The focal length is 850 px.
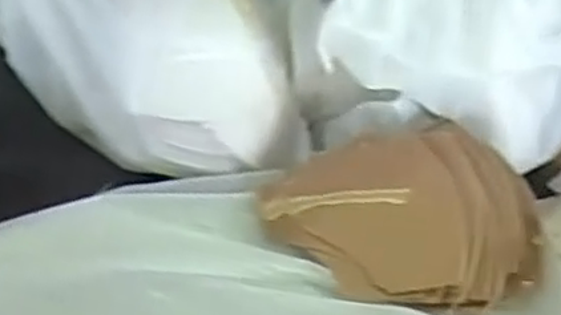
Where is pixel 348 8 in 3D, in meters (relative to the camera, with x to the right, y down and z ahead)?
(0.030, -0.066, 0.384)

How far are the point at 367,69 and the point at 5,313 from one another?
20.6 cm

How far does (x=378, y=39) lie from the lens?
1.271 feet

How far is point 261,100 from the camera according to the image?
1.500 ft

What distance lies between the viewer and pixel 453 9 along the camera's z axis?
1.315 feet

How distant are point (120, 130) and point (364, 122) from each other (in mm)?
129

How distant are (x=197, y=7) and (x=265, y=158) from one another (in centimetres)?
8.7

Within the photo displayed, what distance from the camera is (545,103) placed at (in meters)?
0.43

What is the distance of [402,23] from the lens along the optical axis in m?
0.39

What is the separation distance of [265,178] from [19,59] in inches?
6.53

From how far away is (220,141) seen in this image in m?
0.45

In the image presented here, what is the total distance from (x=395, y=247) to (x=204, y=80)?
5.18 inches

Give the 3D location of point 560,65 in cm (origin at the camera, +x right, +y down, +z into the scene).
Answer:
(13.4, -4.4, 41.6)

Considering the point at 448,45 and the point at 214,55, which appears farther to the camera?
the point at 214,55

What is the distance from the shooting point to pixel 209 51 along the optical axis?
0.44 metres

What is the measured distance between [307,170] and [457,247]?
90 mm

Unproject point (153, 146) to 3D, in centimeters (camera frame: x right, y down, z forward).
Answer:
(-6.7, -0.6, 45.1)

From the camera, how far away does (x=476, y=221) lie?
1.333 ft

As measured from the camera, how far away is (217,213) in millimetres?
447
